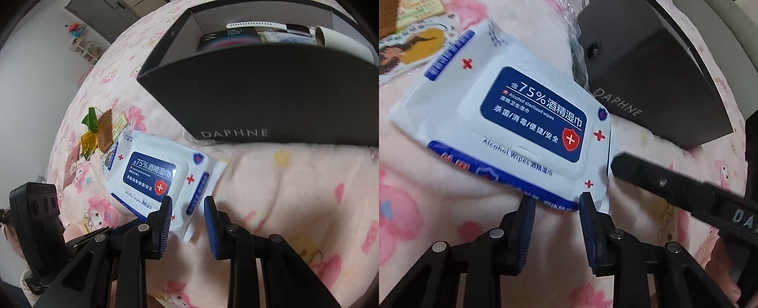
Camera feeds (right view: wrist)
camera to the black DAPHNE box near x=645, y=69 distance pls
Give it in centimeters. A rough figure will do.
About 14 centimeters
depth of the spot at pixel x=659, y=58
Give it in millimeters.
About 129 millimeters
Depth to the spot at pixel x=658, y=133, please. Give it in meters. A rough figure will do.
About 0.25 meters
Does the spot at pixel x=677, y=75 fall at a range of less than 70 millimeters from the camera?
No
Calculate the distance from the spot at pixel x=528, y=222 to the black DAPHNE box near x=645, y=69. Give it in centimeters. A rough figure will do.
About 15 centimeters
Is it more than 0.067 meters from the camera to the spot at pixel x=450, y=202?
Yes
